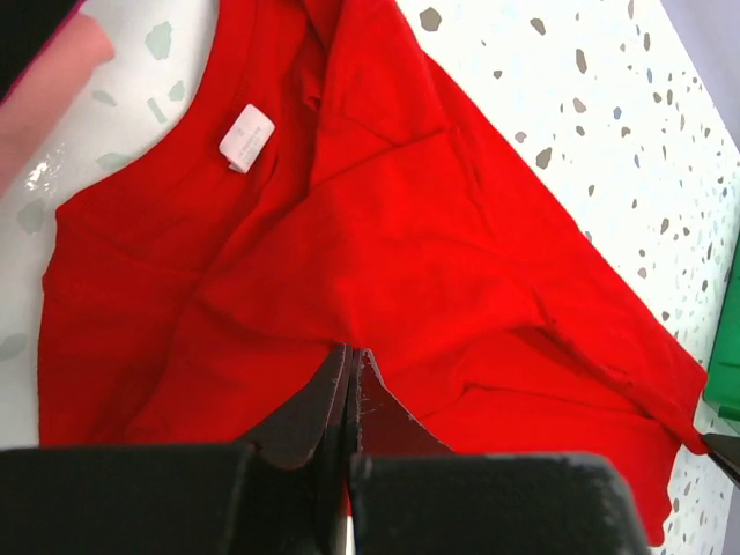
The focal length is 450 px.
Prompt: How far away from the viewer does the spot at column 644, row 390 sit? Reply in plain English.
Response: The range from the camera to the spot at column 644, row 390 is 44.3 centimetres.

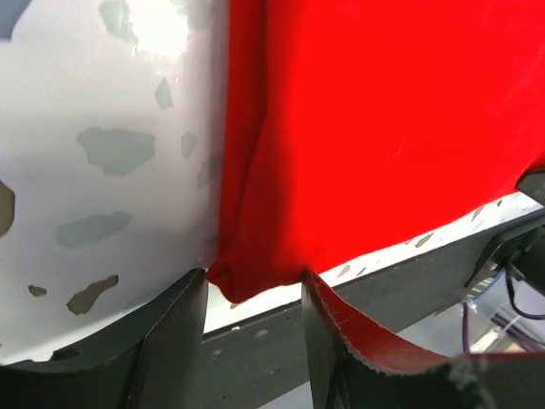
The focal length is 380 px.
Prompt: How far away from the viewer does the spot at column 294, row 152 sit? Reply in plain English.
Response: The range from the camera to the spot at column 294, row 152 is 11.0 centimetres.

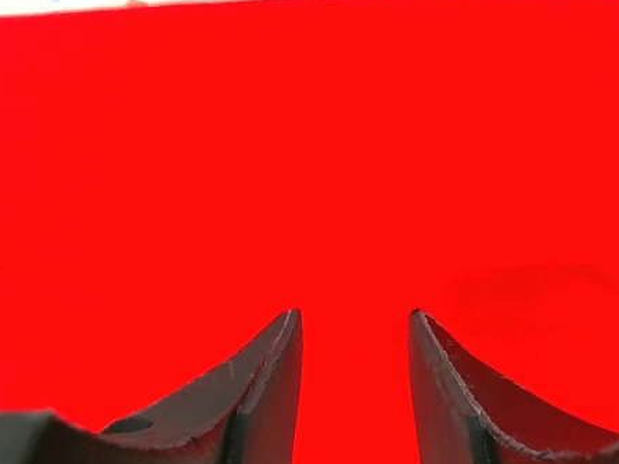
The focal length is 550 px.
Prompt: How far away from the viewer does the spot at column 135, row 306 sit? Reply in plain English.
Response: The range from the camera to the spot at column 135, row 306 is 24.7 centimetres.

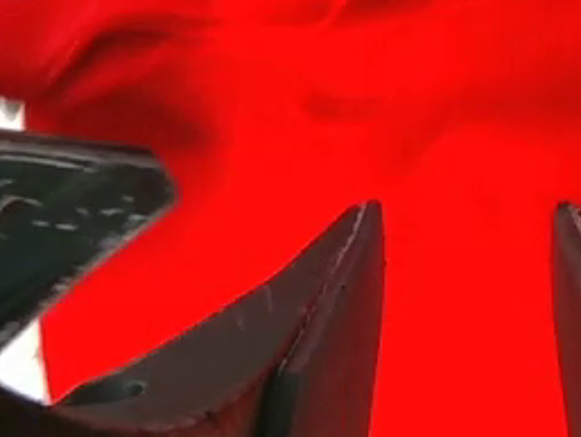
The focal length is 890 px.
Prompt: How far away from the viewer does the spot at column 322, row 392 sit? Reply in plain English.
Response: The range from the camera to the spot at column 322, row 392 is 9.2 centimetres.

